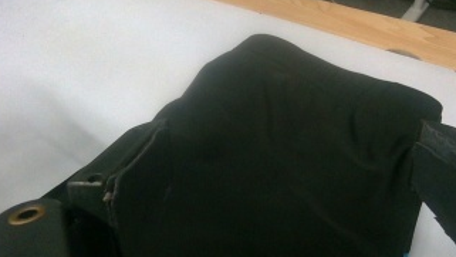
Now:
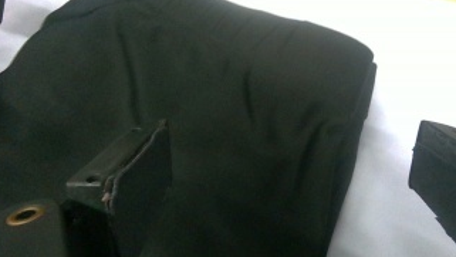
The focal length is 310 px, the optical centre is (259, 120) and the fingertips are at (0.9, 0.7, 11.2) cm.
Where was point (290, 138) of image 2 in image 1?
[384, 159]
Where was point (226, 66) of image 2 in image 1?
[337, 107]
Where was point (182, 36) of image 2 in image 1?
[305, 85]
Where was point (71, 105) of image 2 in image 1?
[224, 129]
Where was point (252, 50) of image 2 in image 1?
[355, 98]
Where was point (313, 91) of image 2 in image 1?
[401, 127]
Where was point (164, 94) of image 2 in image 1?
[292, 125]
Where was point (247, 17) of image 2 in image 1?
[351, 77]
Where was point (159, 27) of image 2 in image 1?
[289, 78]
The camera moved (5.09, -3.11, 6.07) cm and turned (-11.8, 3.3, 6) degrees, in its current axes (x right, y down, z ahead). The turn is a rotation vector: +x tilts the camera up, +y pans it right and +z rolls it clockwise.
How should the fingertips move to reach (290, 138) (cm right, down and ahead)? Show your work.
In image 1: (384, 159)
Lens distortion: small
Corrected for the turn = (384, 159) rotated by (11.8, -3.3, -6) degrees = (364, 83)
Shift in x = 364 - 290 = 74 px
Pixels from centre = 364 - 259 = 105 px
Depth = (focal length × move right - pixels from centre × move ahead) / shift = (310 × 5.09 - 105 × 6.07) / 74 = (1577.9 - 637.35) / 74 = 940.55 / 74 = 12.7 cm
Right of the camera = (x - centre x) × depth / focal length = (290 - 259) × 12.7 / 310 = 1.3 cm
Down from the camera = (y - centre y) × depth / focal length = (138 - 120) × 12.7 / 310 = 0.7 cm
From the fingertips = (right, down, depth) - fingertips = (1.3, 0.7, 12.7) - (0.9, 0.7, 11.2) = (0.4, 0.0, 1.5) cm
Is that point where the fingertips would close? maybe
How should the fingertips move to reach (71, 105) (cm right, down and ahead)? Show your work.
In image 1: (224, 129)
Lens distortion: small
Corrected for the turn = (224, 129) rotated by (11.8, -3.3, -6) degrees = (203, 69)
Shift in x = 203 - 71 = 132 px
Pixels from centre = 203 - 259 = -56 px
Depth = (focal length × move right - pixels from centre × move ahead) / shift = (310 × 5.09 - (-56) × 6.07) / 132 = (1577.9 - (-339.92)) / 132 = 1917.82 / 132 = 14.5 cm
Right of the camera = (x - centre x) × depth / focal length = (71 - 259) × 14.5 / 310 = -8.8 cm
Down from the camera = (y - centre y) × depth / focal length = (105 - 120) × 14.5 / 310 = -0.7 cm
From the fingertips = (right, down, depth) - fingertips = (-8.8, -0.7, 14.5) - (0.9, 0.7, 11.2) = (-9.7, -1.4, 3.3) cm
Is that point where the fingertips would close? no
